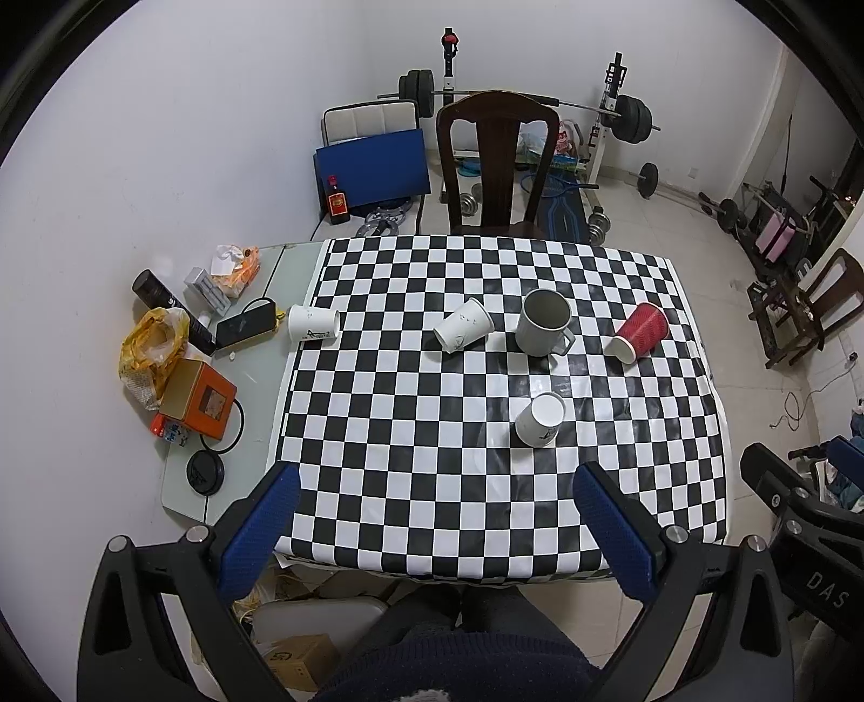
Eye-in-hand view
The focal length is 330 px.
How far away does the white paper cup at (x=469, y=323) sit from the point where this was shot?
about 53 cm

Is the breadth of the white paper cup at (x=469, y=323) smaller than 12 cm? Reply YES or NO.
YES

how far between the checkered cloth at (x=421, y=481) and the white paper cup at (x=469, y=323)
about 26 cm

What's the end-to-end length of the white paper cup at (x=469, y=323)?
about 9 cm

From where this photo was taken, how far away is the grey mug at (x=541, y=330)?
about 48 cm

